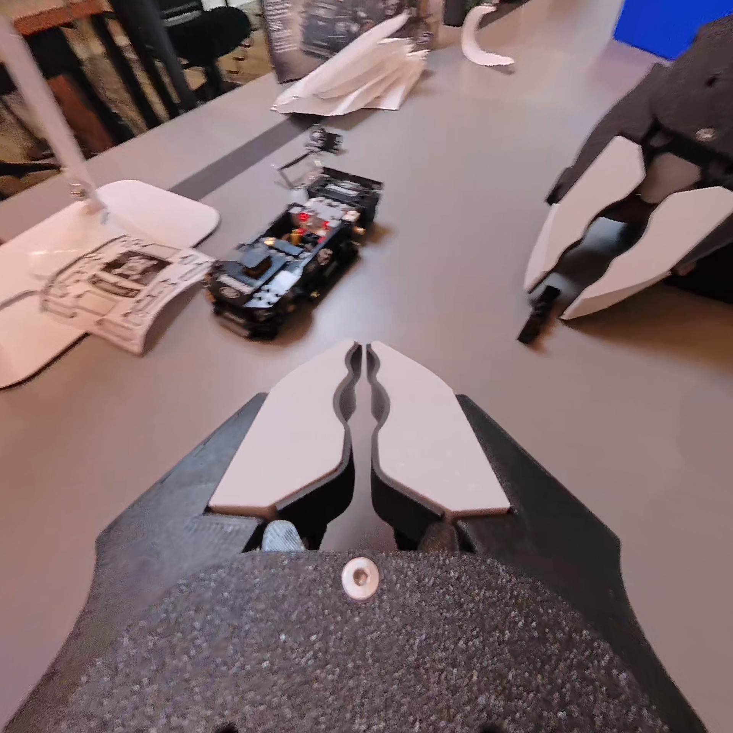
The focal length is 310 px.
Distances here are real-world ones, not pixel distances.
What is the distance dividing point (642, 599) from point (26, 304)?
440 millimetres

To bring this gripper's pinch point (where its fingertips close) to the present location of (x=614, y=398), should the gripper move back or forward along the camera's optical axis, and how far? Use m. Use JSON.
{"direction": "forward", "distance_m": 0.038}

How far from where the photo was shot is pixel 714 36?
14.8 cm

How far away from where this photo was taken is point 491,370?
0.20 metres

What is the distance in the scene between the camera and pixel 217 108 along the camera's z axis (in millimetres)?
441

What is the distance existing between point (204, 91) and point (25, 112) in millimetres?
1458

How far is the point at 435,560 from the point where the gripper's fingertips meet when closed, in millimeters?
102

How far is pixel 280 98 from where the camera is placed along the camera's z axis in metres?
0.41

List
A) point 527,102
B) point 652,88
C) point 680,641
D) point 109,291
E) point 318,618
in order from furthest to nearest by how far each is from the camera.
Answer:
1. point 527,102
2. point 109,291
3. point 652,88
4. point 680,641
5. point 318,618

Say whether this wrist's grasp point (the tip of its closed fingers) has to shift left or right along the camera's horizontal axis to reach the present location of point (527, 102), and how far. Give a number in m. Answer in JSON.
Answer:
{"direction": "right", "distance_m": 0.203}

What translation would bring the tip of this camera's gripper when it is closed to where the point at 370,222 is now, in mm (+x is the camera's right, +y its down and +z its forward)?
(5, -120, 133)

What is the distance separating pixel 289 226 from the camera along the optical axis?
0.862 ft

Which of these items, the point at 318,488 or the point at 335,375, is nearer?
the point at 318,488

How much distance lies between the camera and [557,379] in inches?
7.50

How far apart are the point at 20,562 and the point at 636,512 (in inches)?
12.29

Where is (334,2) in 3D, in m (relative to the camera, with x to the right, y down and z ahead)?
(-0.043, -0.490, 0.415)

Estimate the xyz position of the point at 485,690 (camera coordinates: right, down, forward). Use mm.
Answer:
(15, 41, 39)

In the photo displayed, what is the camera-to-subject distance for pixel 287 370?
8.18 inches

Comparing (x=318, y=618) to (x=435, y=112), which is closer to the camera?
(x=318, y=618)

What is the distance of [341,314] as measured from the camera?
0.23 metres

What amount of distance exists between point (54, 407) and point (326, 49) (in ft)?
1.88

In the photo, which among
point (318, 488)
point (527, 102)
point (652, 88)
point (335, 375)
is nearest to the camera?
point (318, 488)

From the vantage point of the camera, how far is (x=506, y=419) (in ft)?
0.59

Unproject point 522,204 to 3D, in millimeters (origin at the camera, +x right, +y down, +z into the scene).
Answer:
(143, -148, 282)

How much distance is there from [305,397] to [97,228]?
0.34 metres

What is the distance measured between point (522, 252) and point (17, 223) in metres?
0.49

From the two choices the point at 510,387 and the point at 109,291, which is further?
the point at 109,291
